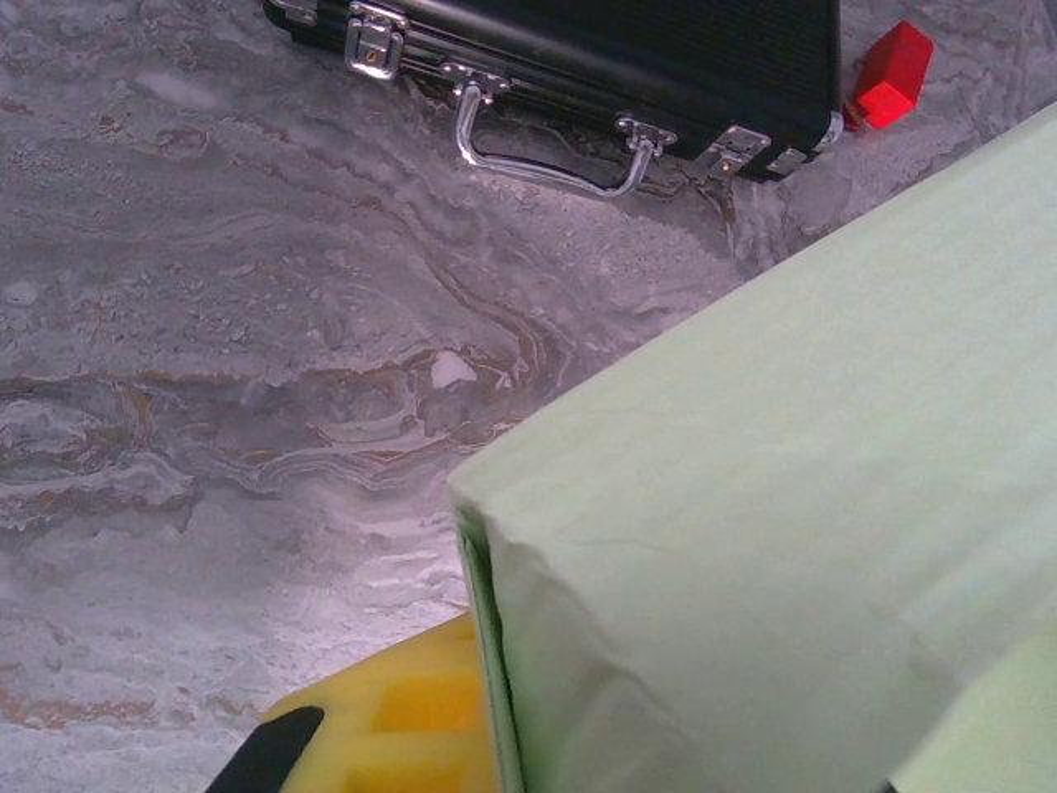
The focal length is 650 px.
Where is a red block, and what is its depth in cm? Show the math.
Pixel: (892, 75)
Endpoints: (861, 68), (921, 91)
Size in the image = sqrt((921 - 861)**2 + (91 - 68)**2) = 64 px
Actual size ~ 4.3 cm
Distance from the camera = focal length * actual size / size in the image = 650 * 4.3 / 64 = 43.7 cm
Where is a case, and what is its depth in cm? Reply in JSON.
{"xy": [661, 50], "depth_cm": 31.5}
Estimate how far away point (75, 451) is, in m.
0.259
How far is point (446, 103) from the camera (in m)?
0.341
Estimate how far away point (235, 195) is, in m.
0.297
